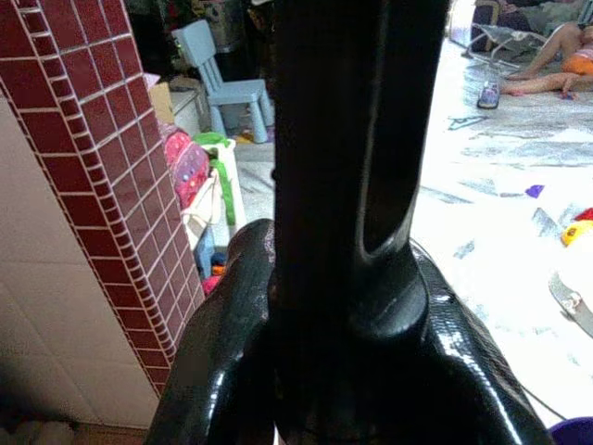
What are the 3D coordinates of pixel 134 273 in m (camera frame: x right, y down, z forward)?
(-0.240, 0.079, 0.546)

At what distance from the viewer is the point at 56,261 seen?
56.4cm

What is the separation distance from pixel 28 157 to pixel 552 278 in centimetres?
127.5

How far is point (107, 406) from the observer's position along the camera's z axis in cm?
81.5

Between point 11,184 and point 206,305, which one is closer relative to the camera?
point 206,305

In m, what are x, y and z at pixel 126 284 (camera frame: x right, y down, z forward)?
(-0.257, 0.096, 0.556)

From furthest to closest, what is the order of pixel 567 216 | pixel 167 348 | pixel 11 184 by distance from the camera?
1. pixel 567 216
2. pixel 167 348
3. pixel 11 184

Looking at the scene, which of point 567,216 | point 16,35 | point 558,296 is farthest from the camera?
point 567,216

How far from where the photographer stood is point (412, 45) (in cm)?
6.2

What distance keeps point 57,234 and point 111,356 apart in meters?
0.284

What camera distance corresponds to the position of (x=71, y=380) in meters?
0.774

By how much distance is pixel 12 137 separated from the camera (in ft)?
1.454

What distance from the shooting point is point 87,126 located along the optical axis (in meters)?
0.439

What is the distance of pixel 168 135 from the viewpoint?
2.901 feet

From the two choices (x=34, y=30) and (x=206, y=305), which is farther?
(x=34, y=30)

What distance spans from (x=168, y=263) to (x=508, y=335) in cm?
87.9

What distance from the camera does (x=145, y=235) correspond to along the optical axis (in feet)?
1.843

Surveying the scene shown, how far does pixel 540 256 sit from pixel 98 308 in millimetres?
1269

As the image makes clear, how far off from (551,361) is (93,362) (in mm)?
1040

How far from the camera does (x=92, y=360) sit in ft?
2.334

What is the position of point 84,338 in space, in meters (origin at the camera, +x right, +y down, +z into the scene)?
(-0.387, 0.215, 0.673)

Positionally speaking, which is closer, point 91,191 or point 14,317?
point 91,191

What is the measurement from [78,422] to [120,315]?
476 mm
